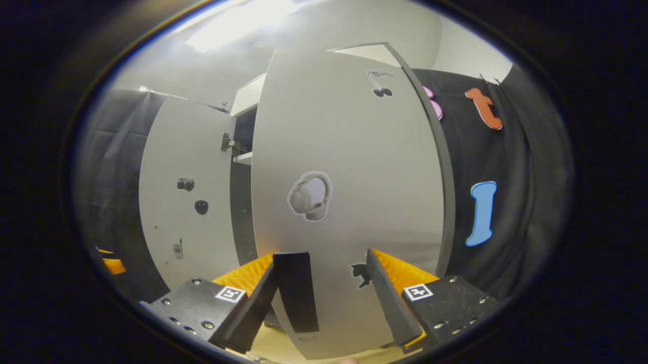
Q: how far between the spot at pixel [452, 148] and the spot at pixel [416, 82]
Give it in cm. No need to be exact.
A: 41
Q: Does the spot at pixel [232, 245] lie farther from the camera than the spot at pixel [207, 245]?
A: Yes
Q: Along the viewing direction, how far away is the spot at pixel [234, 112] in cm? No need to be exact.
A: 40
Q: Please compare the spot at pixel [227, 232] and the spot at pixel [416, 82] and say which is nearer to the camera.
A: spot at pixel [416, 82]
